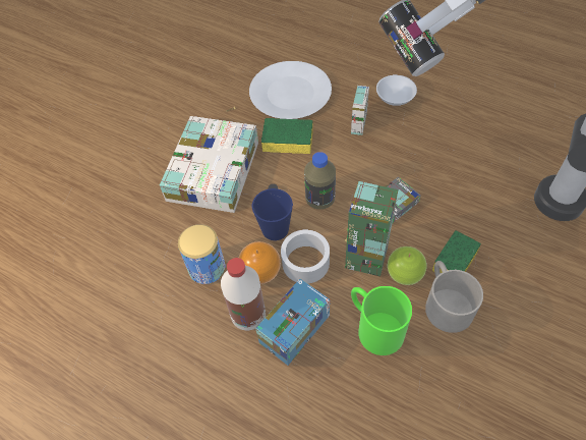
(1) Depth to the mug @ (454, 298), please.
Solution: around 42.7 in
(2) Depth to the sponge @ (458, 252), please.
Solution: around 43.2 in
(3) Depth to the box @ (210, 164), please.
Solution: around 48.0 in
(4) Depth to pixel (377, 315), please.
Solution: around 42.2 in
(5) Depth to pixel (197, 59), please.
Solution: around 58.9 in
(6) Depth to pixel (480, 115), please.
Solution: around 53.0 in
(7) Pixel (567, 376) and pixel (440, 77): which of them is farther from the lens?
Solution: pixel (440, 77)
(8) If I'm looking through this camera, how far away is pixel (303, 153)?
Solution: around 51.2 in
